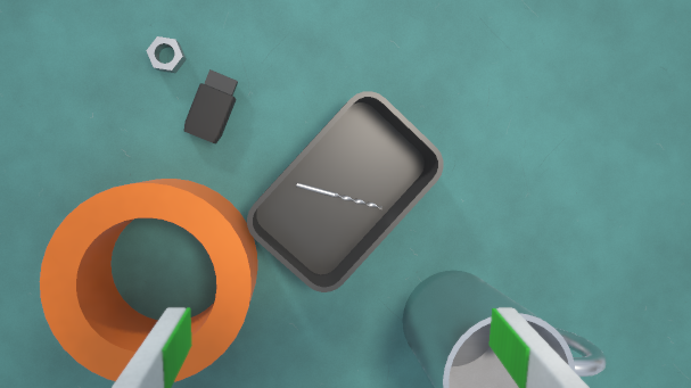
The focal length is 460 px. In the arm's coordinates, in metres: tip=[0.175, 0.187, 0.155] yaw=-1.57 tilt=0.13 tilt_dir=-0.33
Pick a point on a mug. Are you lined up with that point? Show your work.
Mug: at (461, 313)
Where the gripper would land: (317, 240)
Gap right in the picture ≈ 0.074 m
Gap up in the picture ≈ -0.027 m
Picture right, in the arm's axes = (cos(yaw), sin(yaw)) = (cos(-1.57), sin(-1.57)) = (0.001, -1.000)
Picture up, in the arm's axes = (-sin(yaw), cos(yaw)) = (1.000, 0.001)
Move = gap right × picture right + gap up × picture up = 0.074 × (0.001, -1.000) + (-0.027) × (1.000, 0.001) = (-0.027, -0.074) m
Goal = tip + move = (0.175, 0.187) + (-0.027, -0.074) = (0.148, 0.113) m
Distance to move = √((-0.027)² + (-0.074)²) = 0.079 m
Lined up (within 0.02 m)? 0.079 ≥ 0.02, so no
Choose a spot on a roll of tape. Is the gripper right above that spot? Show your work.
Roll of tape: at (93, 291)
Where the gripper would land: (317, 240)
Gap right in the picture ≈ -0.134 m
Gap up in the picture ≈ -0.026 m
Picture right, in the arm's axes = (cos(yaw), sin(yaw)) = (cos(-1.57), sin(-1.57)) = (0.001, -1.000)
Picture up, in the arm's axes = (-sin(yaw), cos(yaw)) = (1.000, 0.001)
Move = gap right × picture right + gap up × picture up = -0.134 × (0.001, -1.000) + (-0.026) × (1.000, 0.001) = (-0.026, 0.134) m
Goal = tip + move = (0.175, 0.187) + (-0.026, 0.134) = (0.149, 0.321) m
Distance to move = √((-0.026)² + 0.134²) = 0.136 m
Lined up (within 0.02 m)? 0.136 ≥ 0.02, so no
